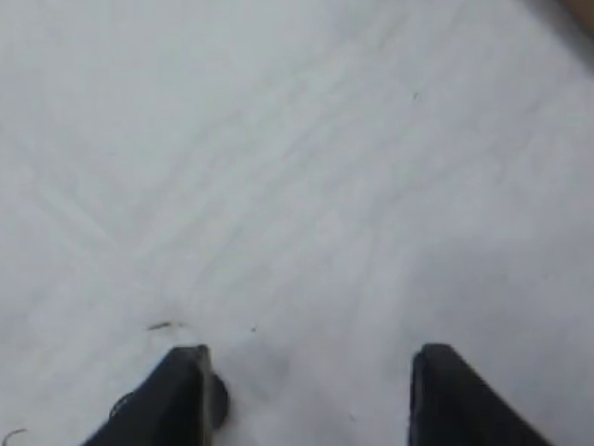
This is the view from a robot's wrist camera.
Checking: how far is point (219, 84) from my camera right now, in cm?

19.8 cm

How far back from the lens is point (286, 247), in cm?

19.2 cm

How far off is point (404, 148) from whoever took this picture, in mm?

185 mm

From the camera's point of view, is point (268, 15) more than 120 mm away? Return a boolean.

True

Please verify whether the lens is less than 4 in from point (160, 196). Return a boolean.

False

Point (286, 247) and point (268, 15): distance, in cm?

6.2 cm

